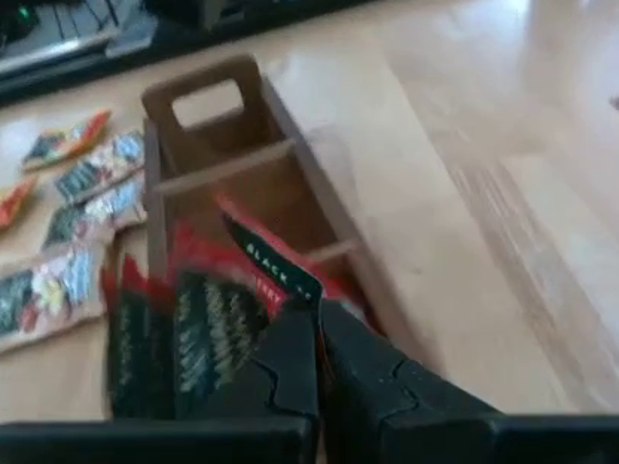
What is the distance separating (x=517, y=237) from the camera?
21.9 cm

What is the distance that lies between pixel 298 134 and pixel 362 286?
0.096 m

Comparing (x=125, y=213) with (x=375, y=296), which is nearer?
(x=375, y=296)

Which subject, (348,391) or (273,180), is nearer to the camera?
(348,391)

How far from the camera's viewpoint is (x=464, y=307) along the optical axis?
7.79 inches

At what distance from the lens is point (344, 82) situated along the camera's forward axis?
35.9cm

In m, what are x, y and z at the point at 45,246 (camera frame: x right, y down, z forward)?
(-0.164, 0.009, 0.283)

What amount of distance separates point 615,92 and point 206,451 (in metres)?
0.315

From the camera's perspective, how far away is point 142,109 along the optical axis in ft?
1.322

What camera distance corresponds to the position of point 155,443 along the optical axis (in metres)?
0.034

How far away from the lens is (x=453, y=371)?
0.179 meters

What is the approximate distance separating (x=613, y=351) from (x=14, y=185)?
365mm

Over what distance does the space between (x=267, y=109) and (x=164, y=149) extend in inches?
2.48

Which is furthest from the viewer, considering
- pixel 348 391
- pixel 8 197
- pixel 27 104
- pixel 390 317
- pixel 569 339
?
pixel 27 104

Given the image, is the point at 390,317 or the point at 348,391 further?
the point at 390,317

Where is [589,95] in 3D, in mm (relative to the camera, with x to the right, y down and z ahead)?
(156, -76, 284)

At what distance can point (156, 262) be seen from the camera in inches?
7.62

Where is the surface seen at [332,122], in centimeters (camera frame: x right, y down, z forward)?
(1.4, -7.2, 32.1)

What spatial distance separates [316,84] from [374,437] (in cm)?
33.4

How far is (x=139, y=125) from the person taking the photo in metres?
0.382

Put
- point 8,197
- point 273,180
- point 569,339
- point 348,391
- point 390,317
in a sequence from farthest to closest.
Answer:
point 8,197 > point 273,180 > point 569,339 > point 390,317 > point 348,391

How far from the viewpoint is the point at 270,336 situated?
0.084 meters

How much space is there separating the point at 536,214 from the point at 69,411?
8.76 inches
